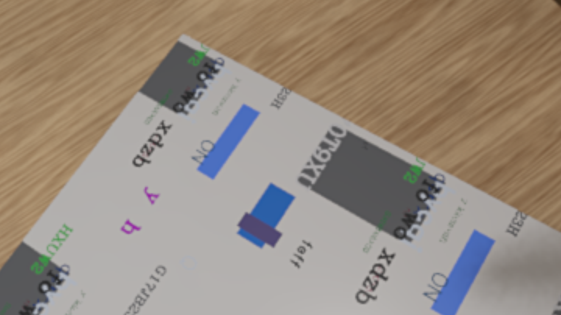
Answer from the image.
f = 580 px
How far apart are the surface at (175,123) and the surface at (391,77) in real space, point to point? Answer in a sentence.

The straight-line distance between the surface at (175,123) and the surface at (391,77) is 10.0 centimetres.

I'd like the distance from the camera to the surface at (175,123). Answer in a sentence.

The depth of the surface at (175,123) is 26.5 centimetres.

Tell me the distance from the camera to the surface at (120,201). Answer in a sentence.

From where the picture was taken, the surface at (120,201) is about 25.4 centimetres away.

